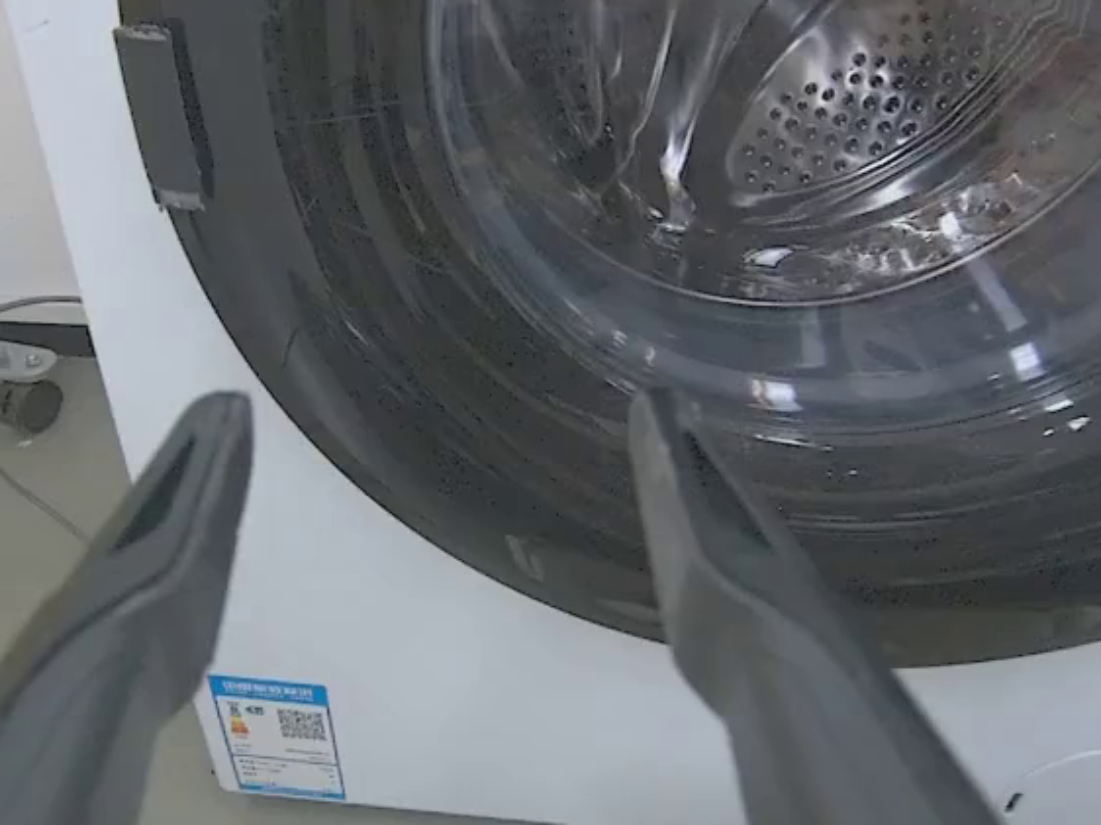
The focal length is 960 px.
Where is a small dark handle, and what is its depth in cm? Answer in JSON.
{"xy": [165, 116], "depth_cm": 30.3}
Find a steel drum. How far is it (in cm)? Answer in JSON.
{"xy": [902, 75], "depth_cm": 35.4}
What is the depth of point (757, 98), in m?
0.36
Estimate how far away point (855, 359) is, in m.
0.39
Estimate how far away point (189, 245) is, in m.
0.34
